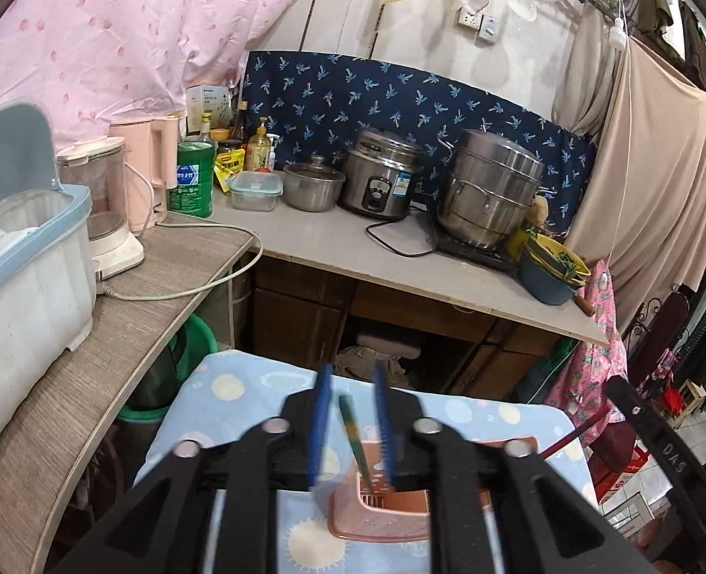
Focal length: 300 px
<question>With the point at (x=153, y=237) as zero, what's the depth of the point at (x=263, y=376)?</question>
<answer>approximately -4.3 in</answer>
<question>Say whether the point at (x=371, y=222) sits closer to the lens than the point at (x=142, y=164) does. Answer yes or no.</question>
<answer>no</answer>
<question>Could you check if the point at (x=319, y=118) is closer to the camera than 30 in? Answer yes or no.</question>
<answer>no</answer>
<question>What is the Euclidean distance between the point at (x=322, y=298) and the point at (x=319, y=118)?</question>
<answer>approximately 27.6 in</answer>
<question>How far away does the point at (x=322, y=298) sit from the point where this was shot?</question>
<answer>approximately 32.5 in</answer>
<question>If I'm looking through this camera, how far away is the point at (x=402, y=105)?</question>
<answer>approximately 36.5 in</answer>
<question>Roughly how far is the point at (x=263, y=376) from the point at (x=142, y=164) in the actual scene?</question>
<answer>approximately 18.5 in</answer>
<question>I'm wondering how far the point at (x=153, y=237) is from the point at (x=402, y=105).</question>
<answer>approximately 35.8 in</answer>
